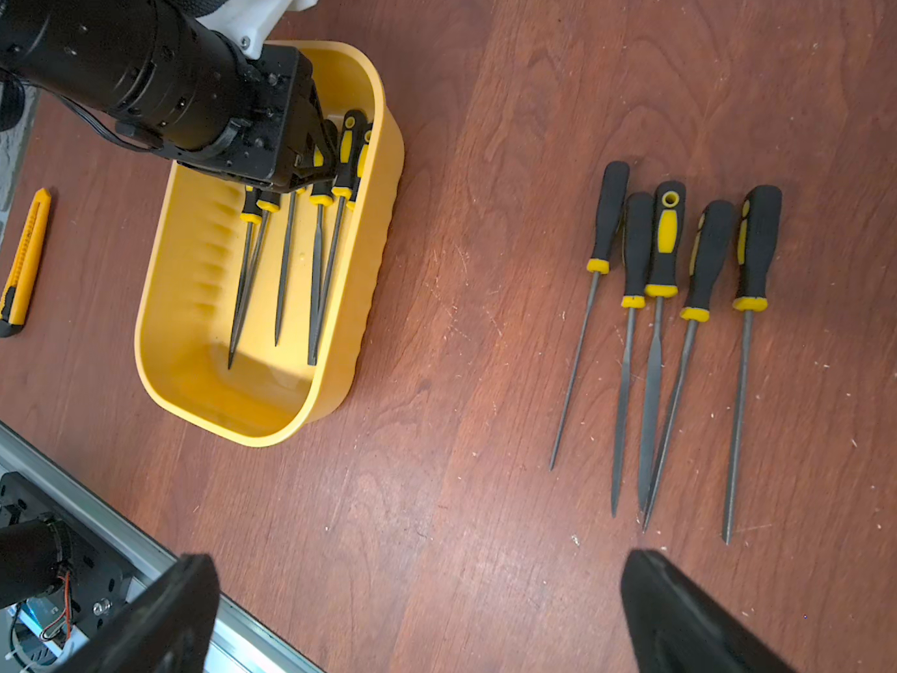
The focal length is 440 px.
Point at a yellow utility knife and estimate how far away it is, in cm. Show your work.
Pixel: (15, 298)
Endpoints: (6, 336), (42, 189)
Span in the image = sqrt((42 - 6)^2 + (336 - 189)^2) = 151 px
Actual span: about 15.5 cm
Depth = focal length * actual span / span in the image = 440 * 15.5 / 151 = 45.2 cm
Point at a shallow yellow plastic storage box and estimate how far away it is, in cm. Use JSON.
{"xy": [254, 401], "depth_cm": 34.4}
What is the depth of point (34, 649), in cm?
40.9
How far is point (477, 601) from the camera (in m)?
0.280
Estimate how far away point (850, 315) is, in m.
0.225
